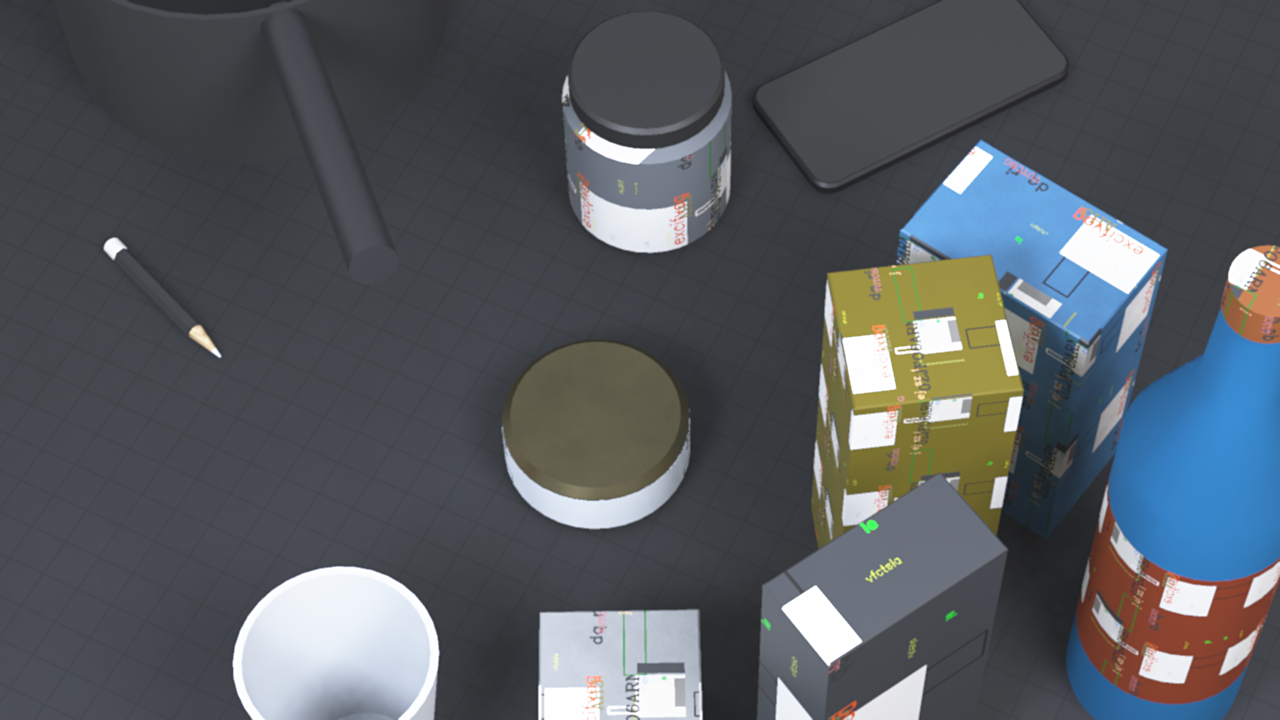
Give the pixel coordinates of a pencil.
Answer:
(158, 293)

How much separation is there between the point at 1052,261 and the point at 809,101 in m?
0.271

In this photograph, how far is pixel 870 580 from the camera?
103.4 cm

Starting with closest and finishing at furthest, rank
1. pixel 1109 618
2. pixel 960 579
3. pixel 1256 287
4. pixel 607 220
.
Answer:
1. pixel 1256 287
2. pixel 960 579
3. pixel 1109 618
4. pixel 607 220

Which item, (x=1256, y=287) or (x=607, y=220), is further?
(x=607, y=220)

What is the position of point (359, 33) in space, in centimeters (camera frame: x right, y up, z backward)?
(-13.3, 15.5, -132.4)

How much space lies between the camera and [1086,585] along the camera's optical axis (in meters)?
1.158

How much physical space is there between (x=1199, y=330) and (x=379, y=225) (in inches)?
15.73

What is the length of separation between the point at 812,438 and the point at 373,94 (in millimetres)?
281

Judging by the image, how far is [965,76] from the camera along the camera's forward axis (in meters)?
1.387

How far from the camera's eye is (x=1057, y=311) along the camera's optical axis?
1.126 metres

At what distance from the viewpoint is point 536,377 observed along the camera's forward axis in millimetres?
1265

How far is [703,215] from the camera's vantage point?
1.327 meters

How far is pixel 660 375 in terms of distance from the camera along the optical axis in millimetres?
1265

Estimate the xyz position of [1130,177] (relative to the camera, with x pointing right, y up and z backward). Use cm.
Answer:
(24.0, 8.9, -136.2)

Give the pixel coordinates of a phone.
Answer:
(907, 88)

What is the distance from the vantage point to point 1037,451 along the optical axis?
3.950 ft

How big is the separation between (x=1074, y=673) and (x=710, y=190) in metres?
0.288

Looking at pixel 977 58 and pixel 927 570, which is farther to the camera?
pixel 977 58
